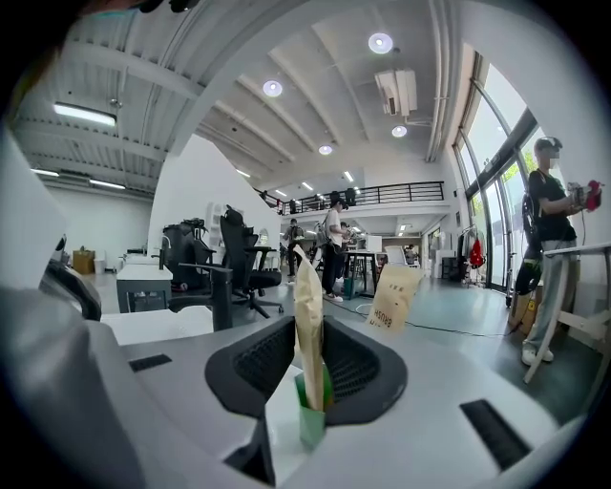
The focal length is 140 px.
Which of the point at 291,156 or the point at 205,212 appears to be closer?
the point at 205,212

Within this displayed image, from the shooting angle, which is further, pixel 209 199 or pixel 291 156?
pixel 291 156

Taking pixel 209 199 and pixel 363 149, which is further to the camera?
pixel 363 149

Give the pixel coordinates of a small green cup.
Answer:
(310, 421)

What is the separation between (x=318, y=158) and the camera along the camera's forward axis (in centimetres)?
685.7

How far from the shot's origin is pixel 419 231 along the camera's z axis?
261.48 inches

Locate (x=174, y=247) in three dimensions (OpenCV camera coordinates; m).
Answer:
(-1.988, 0.032, 1.724)

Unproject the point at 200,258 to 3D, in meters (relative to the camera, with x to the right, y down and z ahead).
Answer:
(-1.611, 0.192, 1.894)

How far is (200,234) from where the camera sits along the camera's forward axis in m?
2.09

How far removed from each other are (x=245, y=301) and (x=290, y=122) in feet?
21.58

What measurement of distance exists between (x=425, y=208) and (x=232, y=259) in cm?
602.1

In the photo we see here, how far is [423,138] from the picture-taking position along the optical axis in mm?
4056

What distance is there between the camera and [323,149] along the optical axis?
16.711 feet

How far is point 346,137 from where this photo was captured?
550.4cm

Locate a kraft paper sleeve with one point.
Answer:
(307, 307)

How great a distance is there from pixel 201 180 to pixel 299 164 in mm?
5783

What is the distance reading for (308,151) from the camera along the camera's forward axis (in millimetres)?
6741

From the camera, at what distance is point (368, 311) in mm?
1628

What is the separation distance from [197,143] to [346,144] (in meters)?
6.16
